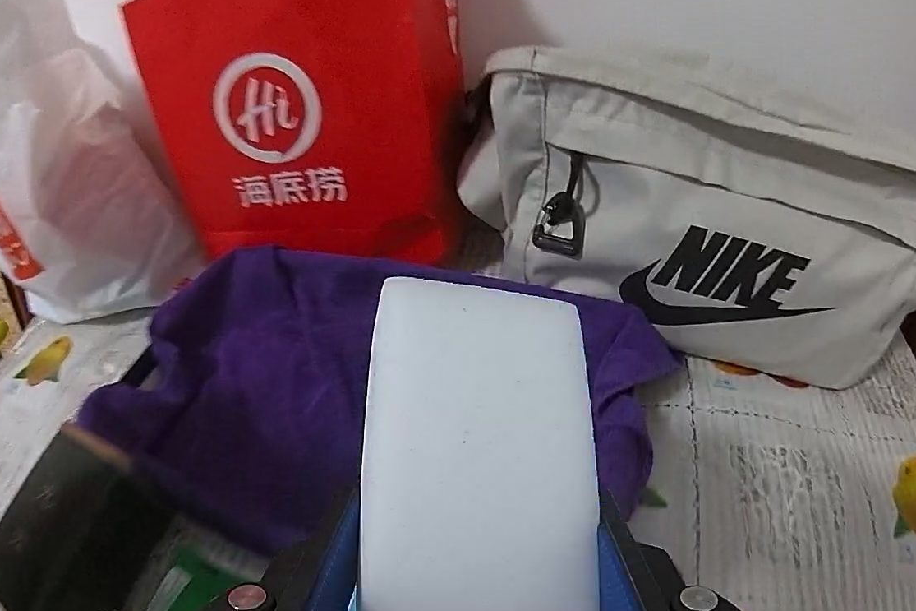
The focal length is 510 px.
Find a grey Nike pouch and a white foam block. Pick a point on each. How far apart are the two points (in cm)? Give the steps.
Grey Nike pouch: pixel (775, 229), depth ≈ 25.1 cm
White foam block: pixel (478, 448), depth ≈ 10.7 cm
Offset across the image ≈ 20.3 cm
Depth offset = 25.1 - 10.7 = 14.4 cm
Straight-line distance = √(offset across the image² + depth offset²) = √(20.3² + 14.4²) = 24.9 cm
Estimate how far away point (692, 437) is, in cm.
28.5
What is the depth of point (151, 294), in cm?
38.9
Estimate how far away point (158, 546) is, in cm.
24.8
